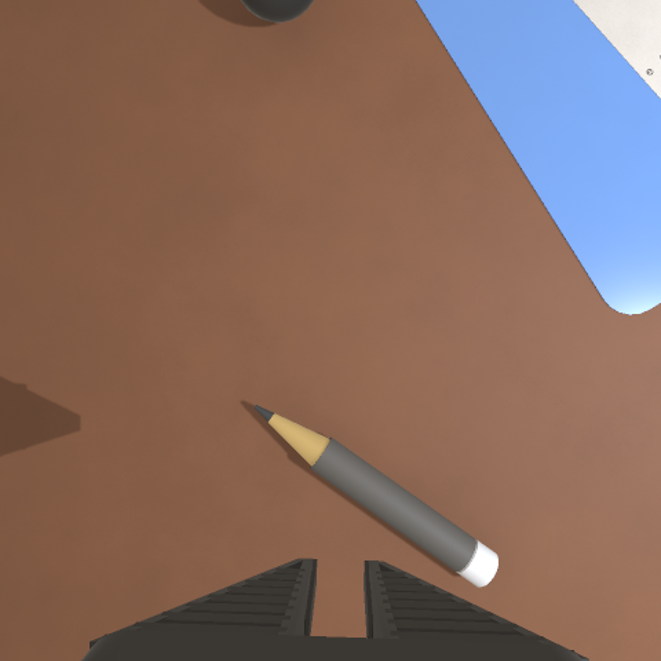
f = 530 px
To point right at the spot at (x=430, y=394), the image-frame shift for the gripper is up.
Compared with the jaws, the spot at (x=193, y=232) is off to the left.
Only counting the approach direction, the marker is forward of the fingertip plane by 11.6 cm.
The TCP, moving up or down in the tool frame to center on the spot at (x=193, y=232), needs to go 10.1 cm up.
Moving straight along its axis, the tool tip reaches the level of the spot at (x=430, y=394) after 13.3 cm.
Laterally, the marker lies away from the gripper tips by 2.0 cm right.
